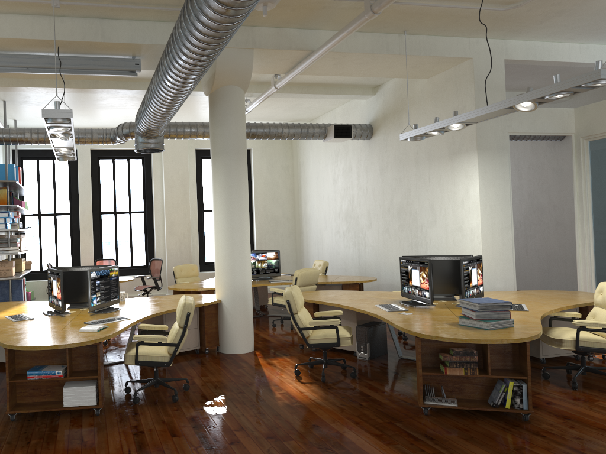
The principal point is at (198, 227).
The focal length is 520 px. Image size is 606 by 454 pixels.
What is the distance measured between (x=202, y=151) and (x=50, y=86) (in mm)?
5772

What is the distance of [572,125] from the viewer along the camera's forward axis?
8147mm

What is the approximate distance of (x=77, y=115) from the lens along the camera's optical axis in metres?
11.8

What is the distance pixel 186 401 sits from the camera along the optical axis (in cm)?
525

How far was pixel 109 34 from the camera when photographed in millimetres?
6649

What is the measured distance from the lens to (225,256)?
726 cm

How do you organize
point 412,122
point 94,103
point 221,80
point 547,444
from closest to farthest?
point 547,444 → point 221,80 → point 412,122 → point 94,103

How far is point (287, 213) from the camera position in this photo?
570 inches

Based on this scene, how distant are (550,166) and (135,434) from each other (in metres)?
11.8

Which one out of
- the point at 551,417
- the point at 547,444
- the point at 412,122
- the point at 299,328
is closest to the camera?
the point at 547,444

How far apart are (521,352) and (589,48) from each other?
20.8 ft

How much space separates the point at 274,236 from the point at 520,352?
990 cm

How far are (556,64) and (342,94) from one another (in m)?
3.46

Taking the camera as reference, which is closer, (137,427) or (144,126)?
(137,427)

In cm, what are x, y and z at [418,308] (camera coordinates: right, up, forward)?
(248, -92, 592)

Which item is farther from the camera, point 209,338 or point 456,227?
point 456,227

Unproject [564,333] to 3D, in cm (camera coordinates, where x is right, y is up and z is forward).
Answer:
(373, -109, 535)

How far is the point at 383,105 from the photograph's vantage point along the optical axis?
10135 millimetres

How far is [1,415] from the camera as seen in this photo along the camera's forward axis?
5020 millimetres

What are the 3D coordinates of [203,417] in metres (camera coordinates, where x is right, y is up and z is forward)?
(0.05, -1.73, 4.77)

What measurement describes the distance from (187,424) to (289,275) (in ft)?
21.4

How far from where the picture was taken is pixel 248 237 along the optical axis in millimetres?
7382

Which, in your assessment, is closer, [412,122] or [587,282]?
[587,282]
